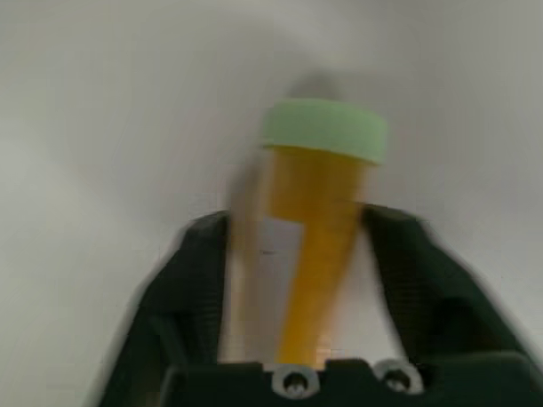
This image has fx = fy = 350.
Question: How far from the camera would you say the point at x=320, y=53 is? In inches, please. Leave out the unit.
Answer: 4.4

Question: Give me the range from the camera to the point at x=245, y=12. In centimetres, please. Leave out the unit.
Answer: 11.3

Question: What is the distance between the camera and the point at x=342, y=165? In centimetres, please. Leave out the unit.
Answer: 8.8

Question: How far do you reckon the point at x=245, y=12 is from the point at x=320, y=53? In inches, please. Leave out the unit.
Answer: 1.1

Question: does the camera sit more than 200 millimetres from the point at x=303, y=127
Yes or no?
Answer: No

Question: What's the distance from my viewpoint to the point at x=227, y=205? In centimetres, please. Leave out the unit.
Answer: 11.3

